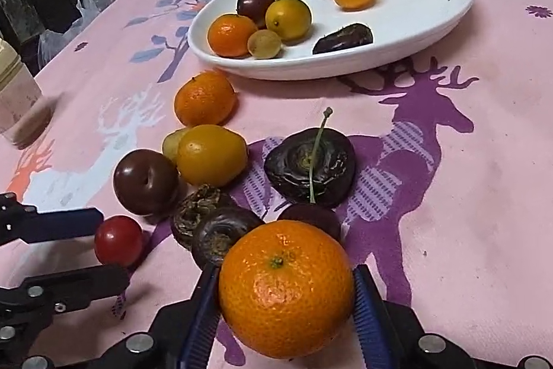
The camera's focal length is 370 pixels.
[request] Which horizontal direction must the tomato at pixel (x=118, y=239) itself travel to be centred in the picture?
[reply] Right
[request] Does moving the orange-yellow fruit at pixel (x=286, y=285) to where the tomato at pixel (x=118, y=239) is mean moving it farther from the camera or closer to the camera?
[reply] Farther
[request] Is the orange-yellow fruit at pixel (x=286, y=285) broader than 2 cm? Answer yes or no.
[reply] Yes
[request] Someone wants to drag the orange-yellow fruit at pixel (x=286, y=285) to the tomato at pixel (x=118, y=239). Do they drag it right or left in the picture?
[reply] Left
